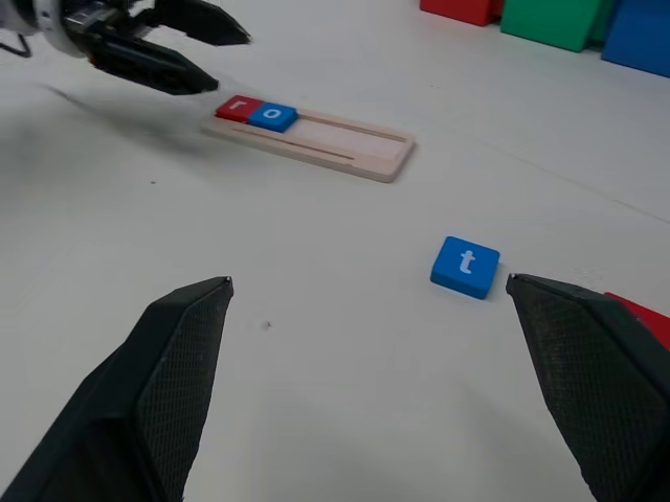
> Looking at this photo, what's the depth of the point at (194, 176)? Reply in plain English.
About 29.2 centimetres.
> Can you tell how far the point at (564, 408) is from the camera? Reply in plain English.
Around 7.9 centimetres.
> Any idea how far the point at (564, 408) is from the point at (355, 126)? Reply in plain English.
Close to 28.3 centimetres.
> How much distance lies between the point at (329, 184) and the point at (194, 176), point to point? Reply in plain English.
Around 9.6 centimetres.
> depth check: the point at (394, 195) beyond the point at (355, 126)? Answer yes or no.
no
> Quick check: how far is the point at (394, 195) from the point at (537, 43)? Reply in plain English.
I get 35.1 centimetres.
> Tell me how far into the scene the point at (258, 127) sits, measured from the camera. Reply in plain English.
I'd estimate 32.9 centimetres.
